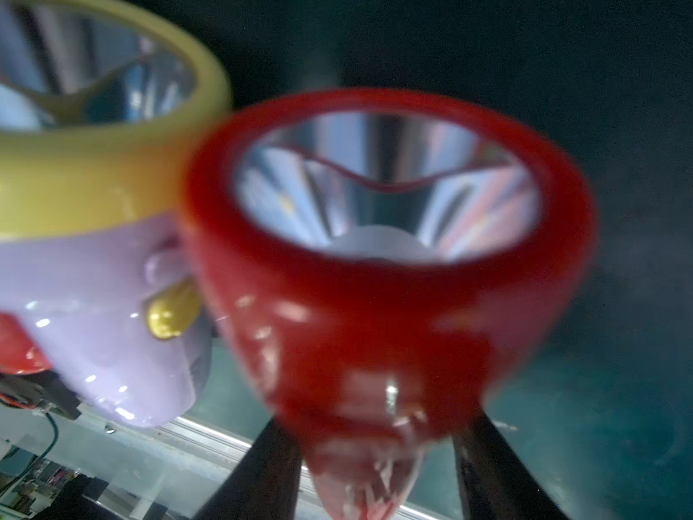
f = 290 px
Question: What distance separates the spot at pixel (301, 74) from the camera (meters)?
Answer: approx. 0.058 meters

Question: From where this photo was taken, how far away is the spot at pixel (161, 395) (meters)?
Answer: approx. 0.091 meters

Question: Next, the distance between the spot at pixel (215, 424) and the spot at pixel (645, 494). In meters, please.
Answer: approx. 0.224 meters

Question: Please report the distance between the lens and the spot at pixel (180, 483). In meters, please.
Answer: approx. 0.357 meters

